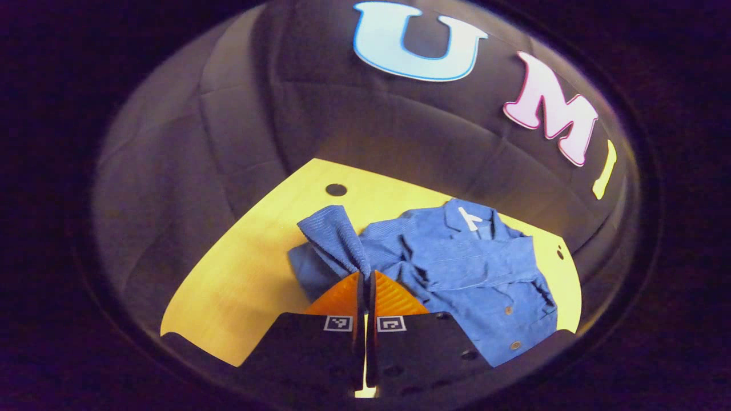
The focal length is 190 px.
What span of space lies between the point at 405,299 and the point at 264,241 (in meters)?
0.271

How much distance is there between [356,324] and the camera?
0.069 m

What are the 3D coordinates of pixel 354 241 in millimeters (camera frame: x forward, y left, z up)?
(165, 11, -32)

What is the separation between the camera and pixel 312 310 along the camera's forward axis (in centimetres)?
8.5

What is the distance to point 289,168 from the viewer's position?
0.626m

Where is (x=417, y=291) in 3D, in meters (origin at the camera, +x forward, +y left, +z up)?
(0.228, -0.072, -0.130)

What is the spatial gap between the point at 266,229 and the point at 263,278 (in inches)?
4.38

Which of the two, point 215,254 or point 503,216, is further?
point 503,216

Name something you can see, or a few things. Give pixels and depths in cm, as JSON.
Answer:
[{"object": "blue button-up jacket", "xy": [474, 274], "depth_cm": 26.7}, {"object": "yellow wooden table", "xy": [240, 286], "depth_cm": 20.2}]

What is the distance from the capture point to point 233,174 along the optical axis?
0.505 metres

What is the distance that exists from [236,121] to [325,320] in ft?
2.111

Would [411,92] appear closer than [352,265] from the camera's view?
No

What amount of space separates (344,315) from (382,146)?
1.557 ft

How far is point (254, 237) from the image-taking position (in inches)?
10.98

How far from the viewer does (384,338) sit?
0.190 ft

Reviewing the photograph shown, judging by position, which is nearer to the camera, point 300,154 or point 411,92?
point 411,92

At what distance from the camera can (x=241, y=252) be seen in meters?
0.248

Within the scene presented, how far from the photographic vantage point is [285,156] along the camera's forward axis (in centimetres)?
58.5
